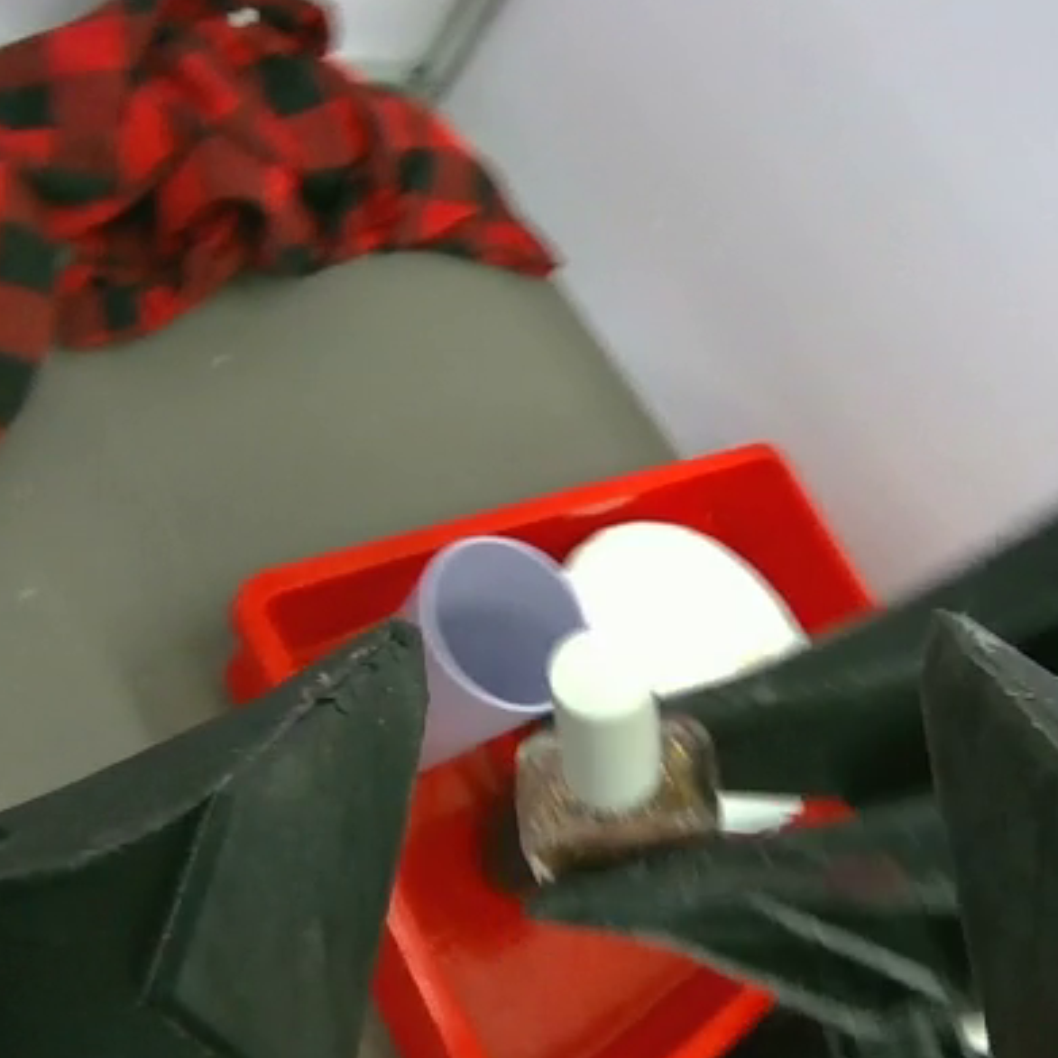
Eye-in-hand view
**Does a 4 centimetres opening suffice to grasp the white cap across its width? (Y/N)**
Y

